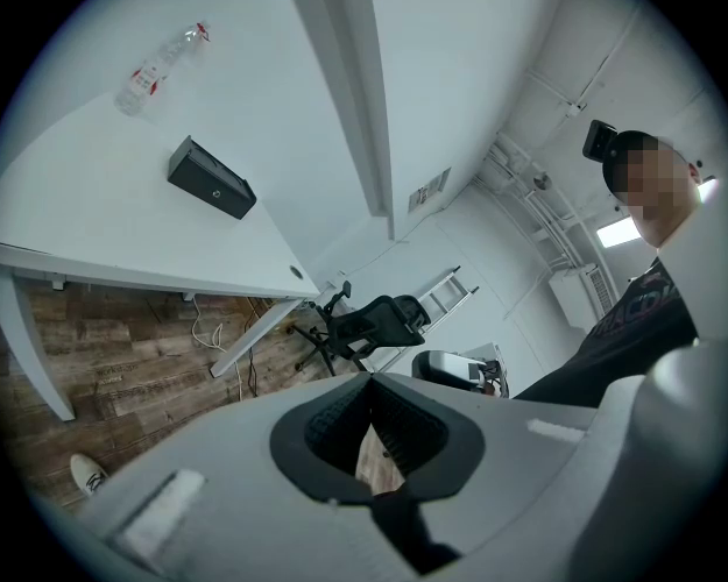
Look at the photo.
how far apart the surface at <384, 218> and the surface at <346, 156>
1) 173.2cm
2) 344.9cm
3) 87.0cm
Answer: 3) 87.0cm
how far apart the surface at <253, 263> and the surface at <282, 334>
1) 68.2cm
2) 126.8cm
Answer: 2) 126.8cm
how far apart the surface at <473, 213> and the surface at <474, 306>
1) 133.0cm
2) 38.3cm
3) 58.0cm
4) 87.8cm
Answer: 1) 133.0cm
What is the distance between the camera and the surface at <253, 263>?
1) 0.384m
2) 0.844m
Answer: 1) 0.384m
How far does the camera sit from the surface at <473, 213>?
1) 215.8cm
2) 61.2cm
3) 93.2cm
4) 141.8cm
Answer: 1) 215.8cm
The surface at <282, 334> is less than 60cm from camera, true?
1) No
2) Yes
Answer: 1) No
